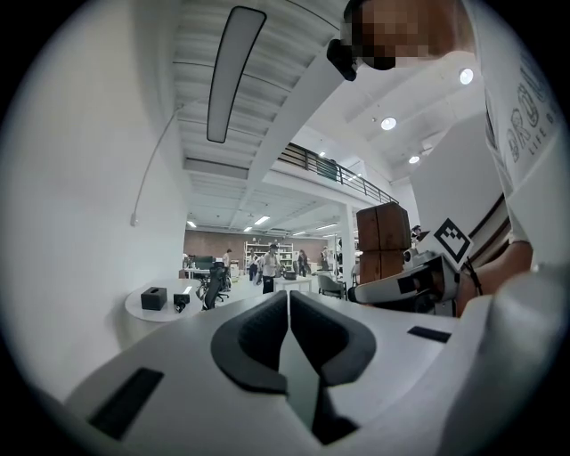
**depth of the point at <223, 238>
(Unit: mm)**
5932

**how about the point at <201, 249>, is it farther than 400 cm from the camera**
yes

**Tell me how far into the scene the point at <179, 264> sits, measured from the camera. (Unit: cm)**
213.0

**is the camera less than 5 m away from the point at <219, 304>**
yes

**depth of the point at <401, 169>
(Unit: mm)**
5374

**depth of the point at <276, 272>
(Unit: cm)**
330.7

